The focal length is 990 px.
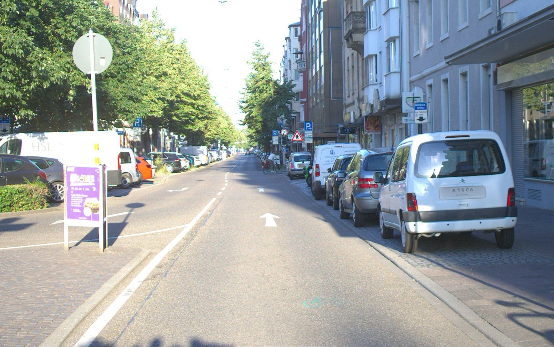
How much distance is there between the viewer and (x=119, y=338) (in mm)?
8268

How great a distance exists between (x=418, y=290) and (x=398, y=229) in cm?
572

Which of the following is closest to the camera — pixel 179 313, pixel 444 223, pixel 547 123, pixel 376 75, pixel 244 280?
pixel 179 313

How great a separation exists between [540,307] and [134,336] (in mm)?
4103

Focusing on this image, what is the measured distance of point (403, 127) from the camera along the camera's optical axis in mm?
45060

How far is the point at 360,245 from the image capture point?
16949 mm

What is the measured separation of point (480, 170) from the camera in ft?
55.0

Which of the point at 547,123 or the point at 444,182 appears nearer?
the point at 444,182

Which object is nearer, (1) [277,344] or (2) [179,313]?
(1) [277,344]

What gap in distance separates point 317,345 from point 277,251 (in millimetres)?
7737

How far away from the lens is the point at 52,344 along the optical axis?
7.97 meters

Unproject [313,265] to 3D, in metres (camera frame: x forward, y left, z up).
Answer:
(13.95, -0.54, -1.34)

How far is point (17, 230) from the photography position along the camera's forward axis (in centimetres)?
1956

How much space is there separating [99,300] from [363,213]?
35.1ft

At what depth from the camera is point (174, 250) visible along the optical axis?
1559 cm

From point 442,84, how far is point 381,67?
15.6 metres

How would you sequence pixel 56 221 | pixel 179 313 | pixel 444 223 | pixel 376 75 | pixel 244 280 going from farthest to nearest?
pixel 376 75 → pixel 56 221 → pixel 444 223 → pixel 244 280 → pixel 179 313

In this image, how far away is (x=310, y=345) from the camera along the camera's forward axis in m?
8.03

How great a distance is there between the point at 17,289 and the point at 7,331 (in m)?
2.47

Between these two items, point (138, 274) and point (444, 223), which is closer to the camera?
point (138, 274)

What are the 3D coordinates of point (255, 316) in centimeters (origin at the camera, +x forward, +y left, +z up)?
(945, 19, -139)

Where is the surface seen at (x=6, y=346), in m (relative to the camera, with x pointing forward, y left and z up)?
(7.81, 2.12, -1.38)

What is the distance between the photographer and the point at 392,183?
1690 centimetres
